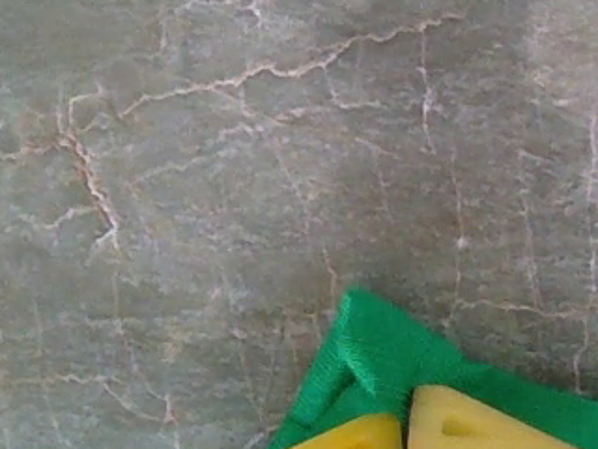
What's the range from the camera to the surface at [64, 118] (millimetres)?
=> 107mm
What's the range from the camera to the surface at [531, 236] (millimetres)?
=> 100mm
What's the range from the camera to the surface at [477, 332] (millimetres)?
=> 104mm
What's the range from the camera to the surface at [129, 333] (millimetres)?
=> 112mm
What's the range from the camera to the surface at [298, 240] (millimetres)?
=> 105mm
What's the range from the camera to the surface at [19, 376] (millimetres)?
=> 117mm
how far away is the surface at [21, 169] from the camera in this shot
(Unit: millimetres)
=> 109mm
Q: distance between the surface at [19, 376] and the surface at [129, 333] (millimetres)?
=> 18mm
